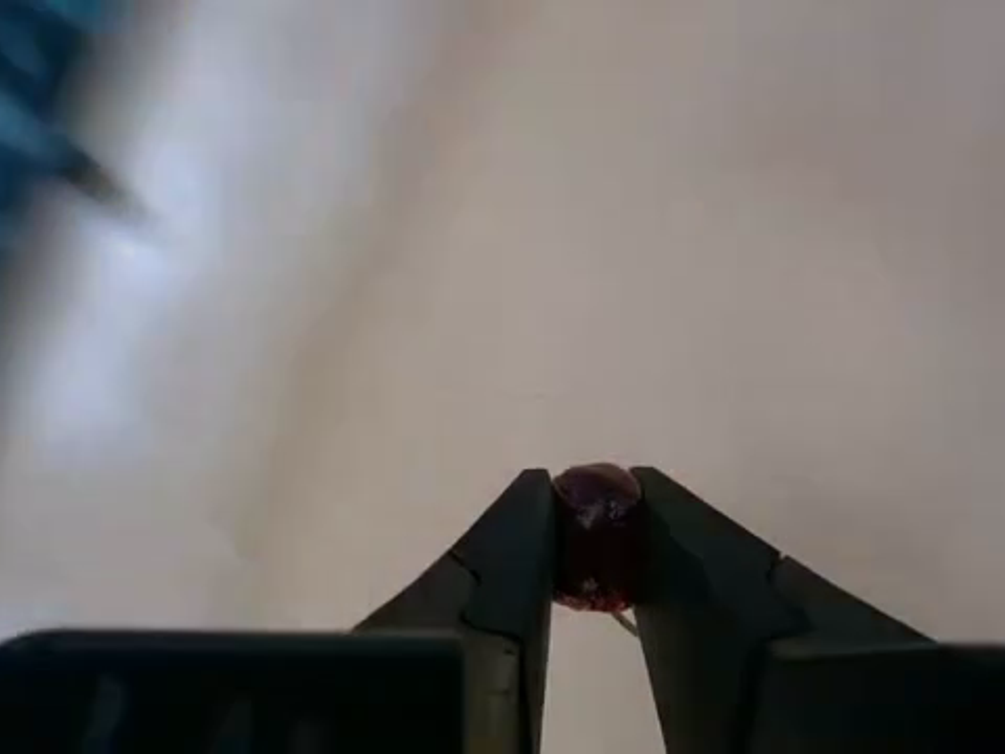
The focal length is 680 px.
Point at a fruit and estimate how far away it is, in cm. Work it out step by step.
Pixel: (597, 530)
Edge pixels: (597, 463), (597, 610)
Size in the image = 610 - 463 = 147 px
Actual size ≈ 2.0 cm
Depth = focal length × actual size / size in the image = 680 × 2.0 / 147 = 9.3 cm
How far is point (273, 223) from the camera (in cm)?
26.9
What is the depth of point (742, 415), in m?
0.186
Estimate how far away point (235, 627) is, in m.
0.239
